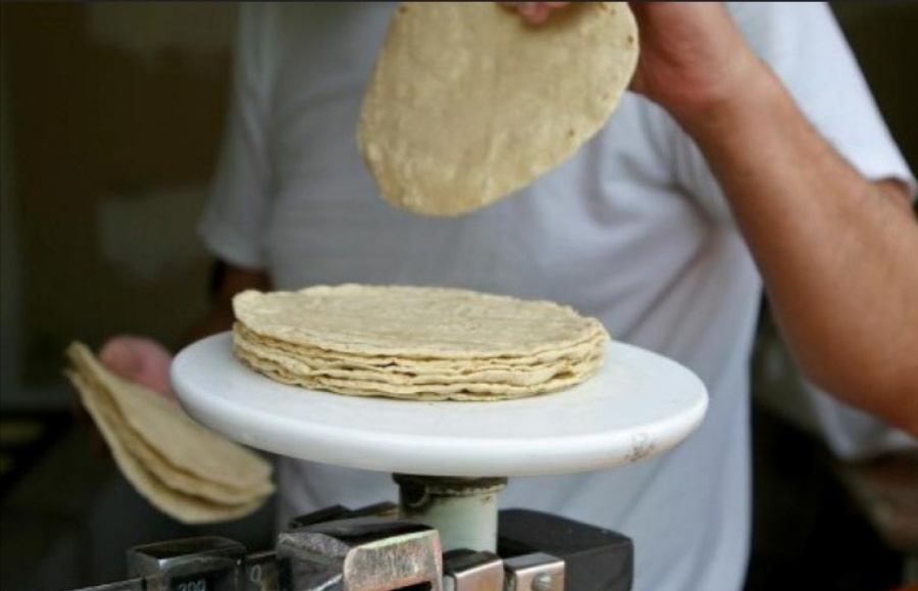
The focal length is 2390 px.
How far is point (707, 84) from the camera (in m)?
1.230
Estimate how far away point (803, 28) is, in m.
1.365
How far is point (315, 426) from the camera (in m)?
0.955
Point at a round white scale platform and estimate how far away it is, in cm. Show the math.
Pixel: (449, 431)
Edge pixels: (184, 406), (698, 423)
Size in pixels = √((698 − 184)² + (423 − 406)²) = 514 px
True size ≈ 21.0 cm
Distance = focal length × true size / size in pixels = 2390 × 21.0 / 514 = 97.6 cm
